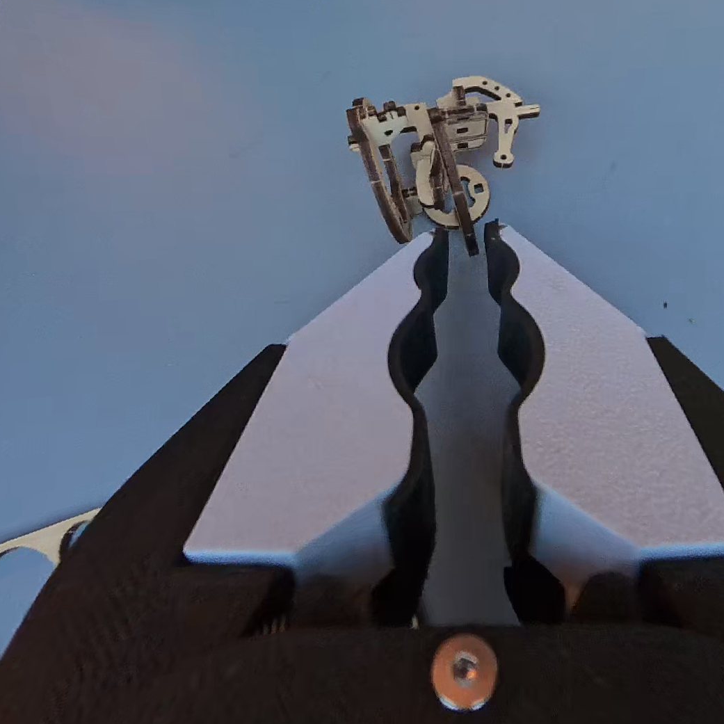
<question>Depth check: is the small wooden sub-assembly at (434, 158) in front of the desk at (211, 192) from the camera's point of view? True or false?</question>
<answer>True</answer>
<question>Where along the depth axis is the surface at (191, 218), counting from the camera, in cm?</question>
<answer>Approximately 20.1cm</answer>
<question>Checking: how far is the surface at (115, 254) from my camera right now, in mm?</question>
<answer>Approximately 207mm</answer>
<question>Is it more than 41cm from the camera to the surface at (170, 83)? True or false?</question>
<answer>False</answer>
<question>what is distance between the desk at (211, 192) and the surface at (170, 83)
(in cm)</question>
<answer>Approximately 5.4cm</answer>
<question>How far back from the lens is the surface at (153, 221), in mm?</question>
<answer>Approximately 206mm</answer>
